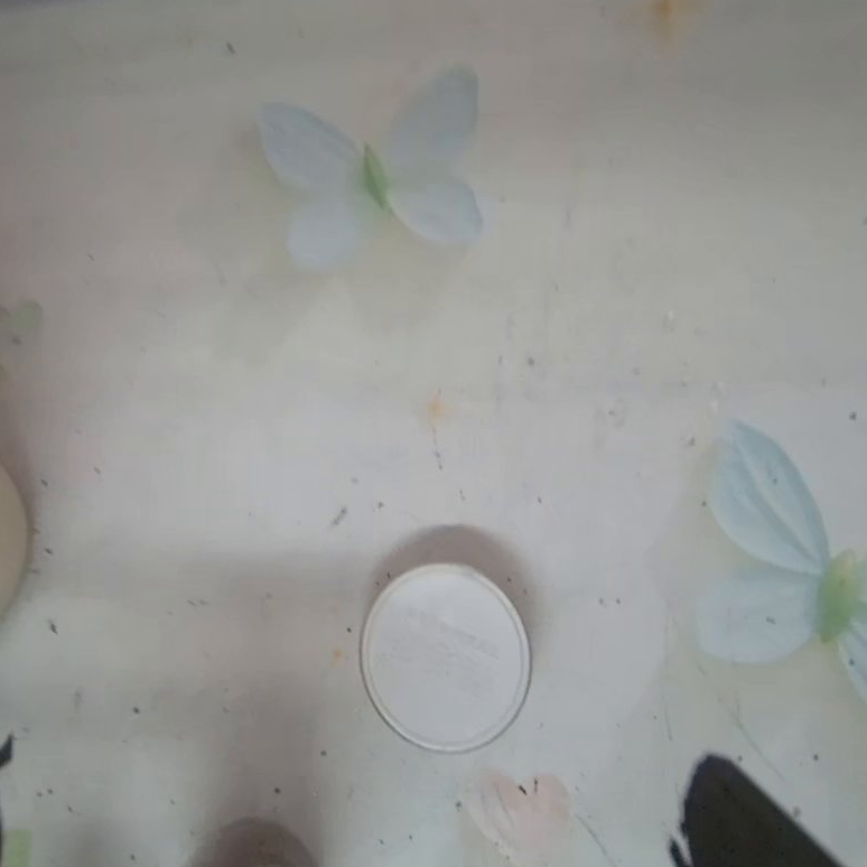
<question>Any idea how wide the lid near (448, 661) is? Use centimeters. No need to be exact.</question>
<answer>6 cm</answer>
